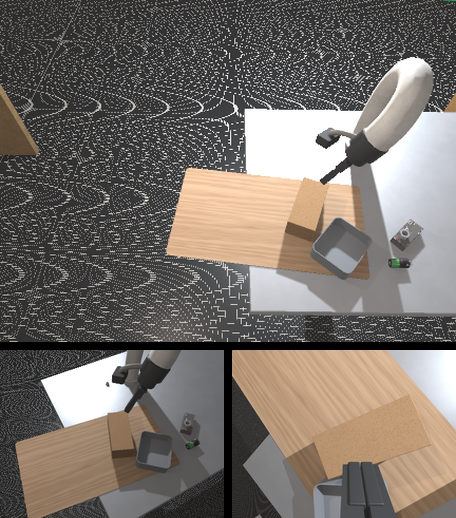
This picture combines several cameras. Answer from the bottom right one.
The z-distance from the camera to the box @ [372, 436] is twenty-two centimetres.
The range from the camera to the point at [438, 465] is twenty-six centimetres.
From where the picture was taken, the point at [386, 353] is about twenty-eight centimetres away.
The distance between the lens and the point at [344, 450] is twenty-four centimetres.
